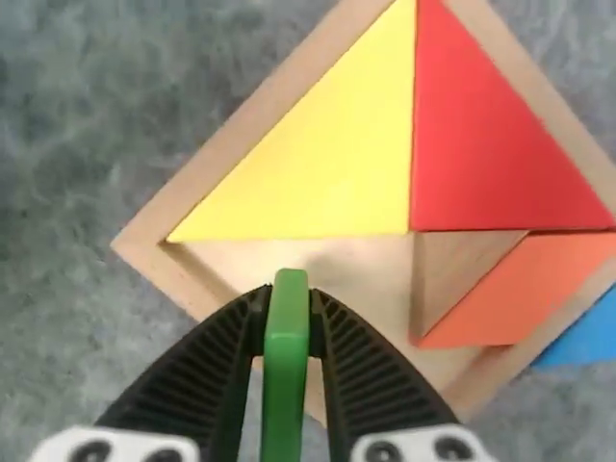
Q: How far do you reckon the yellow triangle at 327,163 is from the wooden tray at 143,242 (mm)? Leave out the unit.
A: 55
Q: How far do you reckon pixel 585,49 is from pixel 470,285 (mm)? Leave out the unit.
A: 82
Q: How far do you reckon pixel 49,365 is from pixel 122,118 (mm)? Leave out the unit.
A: 77
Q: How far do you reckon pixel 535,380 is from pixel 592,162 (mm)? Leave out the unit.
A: 77
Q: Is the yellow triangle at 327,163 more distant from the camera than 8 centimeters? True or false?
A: true
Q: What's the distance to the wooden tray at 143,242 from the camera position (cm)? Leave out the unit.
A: 12
